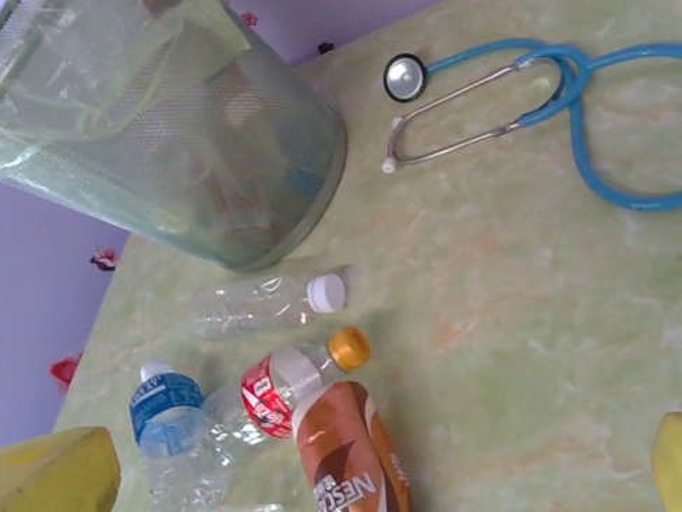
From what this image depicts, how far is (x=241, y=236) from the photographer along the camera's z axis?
20.57 inches

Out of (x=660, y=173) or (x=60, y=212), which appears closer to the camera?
(x=660, y=173)

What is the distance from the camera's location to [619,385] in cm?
29.8

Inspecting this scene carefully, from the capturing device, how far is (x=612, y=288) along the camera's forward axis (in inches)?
12.61

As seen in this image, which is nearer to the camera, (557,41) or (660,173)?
(660,173)

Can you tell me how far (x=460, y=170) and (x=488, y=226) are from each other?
6.4cm

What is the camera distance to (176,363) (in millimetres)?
606

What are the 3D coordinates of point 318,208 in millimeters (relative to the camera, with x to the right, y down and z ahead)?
(-21, -47, 531)

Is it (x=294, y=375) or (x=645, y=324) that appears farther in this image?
(x=294, y=375)

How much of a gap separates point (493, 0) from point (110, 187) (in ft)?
1.255

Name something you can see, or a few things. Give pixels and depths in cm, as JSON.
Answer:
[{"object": "bin", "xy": [133, 108], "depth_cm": 38.2}, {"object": "stethoscope", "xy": [578, 129], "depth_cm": 37.1}]

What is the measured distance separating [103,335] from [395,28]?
0.545 meters

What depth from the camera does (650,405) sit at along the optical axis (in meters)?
0.283

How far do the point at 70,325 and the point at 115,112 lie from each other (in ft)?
1.857

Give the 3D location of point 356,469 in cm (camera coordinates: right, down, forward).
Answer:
(1.0, 12.8, 33.0)

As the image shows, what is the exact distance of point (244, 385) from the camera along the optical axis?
418 mm

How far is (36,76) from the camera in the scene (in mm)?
346

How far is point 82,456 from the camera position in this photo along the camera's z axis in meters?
0.089
